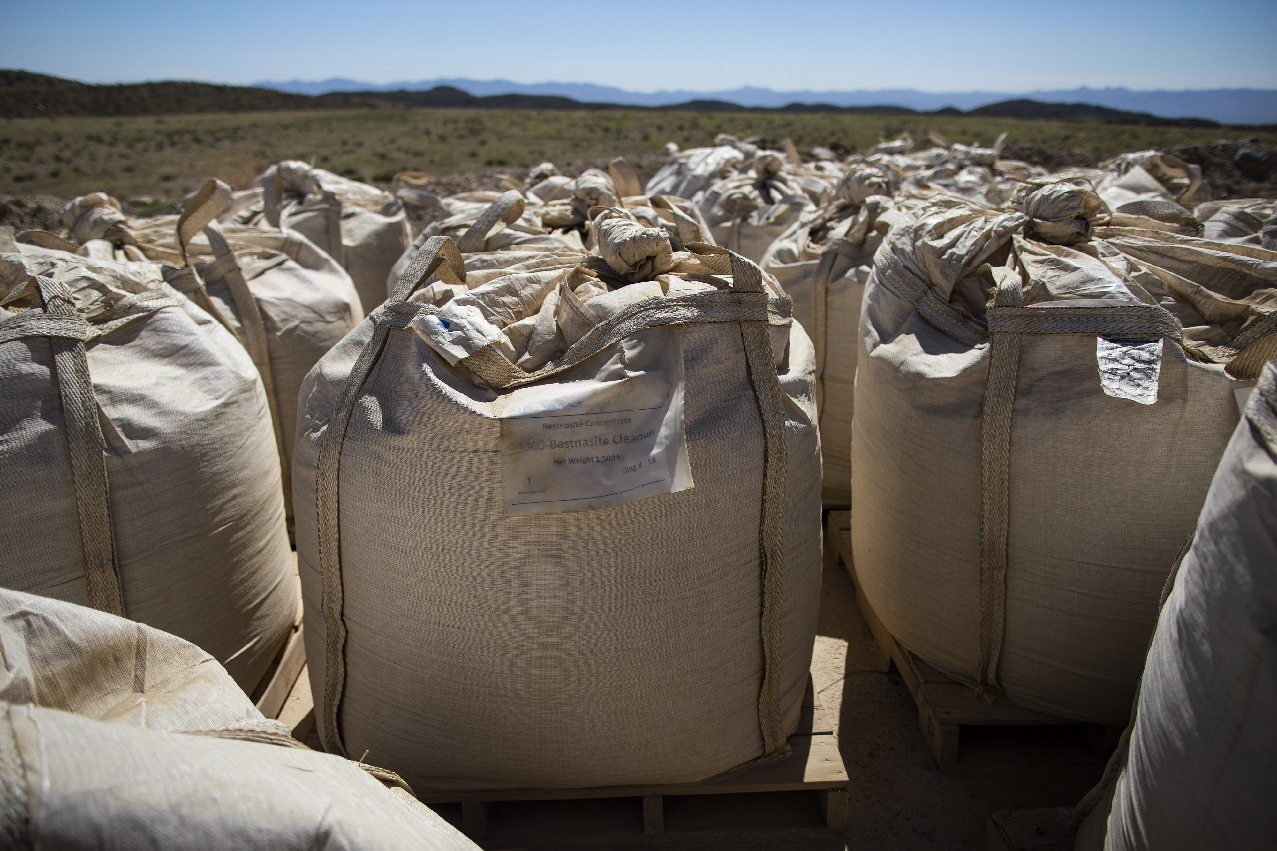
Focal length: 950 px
| the large woven bulk bag near [514, 547] width | 1.07m. |
| Distance (the white paper label near [593, 442], the large woven bulk bag near [514, 547]) | 0.24m. |
| the white paper label near [593, 442] length | 0.32m. |
